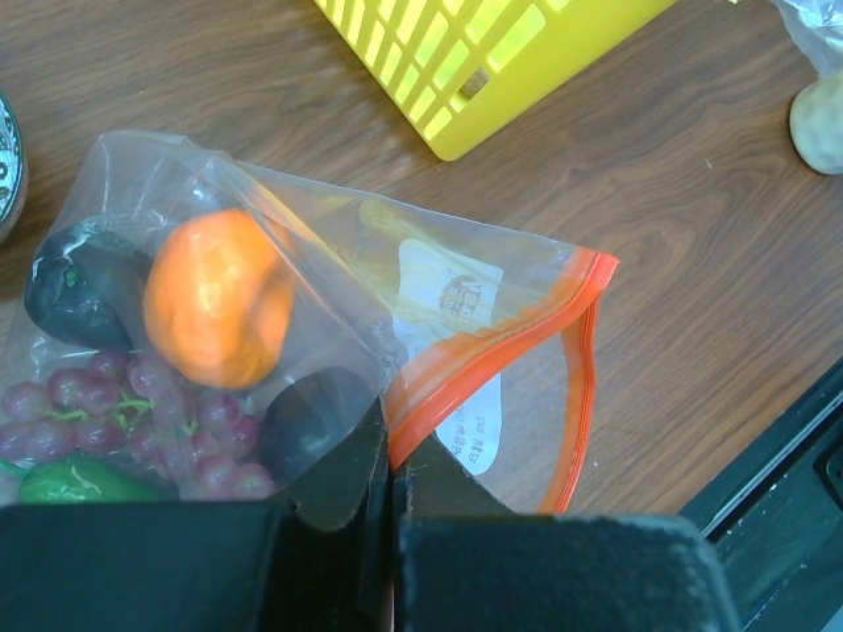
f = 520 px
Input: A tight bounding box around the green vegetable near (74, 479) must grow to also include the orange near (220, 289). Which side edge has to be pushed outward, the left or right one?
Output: right
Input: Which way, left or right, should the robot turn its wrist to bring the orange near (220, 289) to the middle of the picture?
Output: left
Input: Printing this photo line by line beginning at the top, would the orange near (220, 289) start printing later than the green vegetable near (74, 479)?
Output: no
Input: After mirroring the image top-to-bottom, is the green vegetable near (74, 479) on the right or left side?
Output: left
